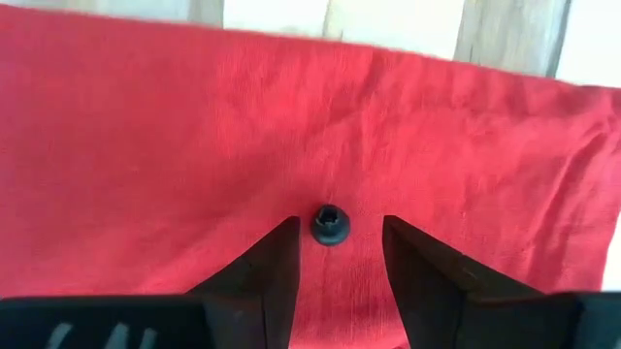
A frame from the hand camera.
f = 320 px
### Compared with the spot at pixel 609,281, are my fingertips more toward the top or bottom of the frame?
top

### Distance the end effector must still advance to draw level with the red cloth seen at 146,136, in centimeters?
1.0 centimeters

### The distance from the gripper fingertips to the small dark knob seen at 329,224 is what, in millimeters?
7 millimeters

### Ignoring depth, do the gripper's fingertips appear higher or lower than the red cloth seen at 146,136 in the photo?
lower

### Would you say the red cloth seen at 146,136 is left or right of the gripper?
left

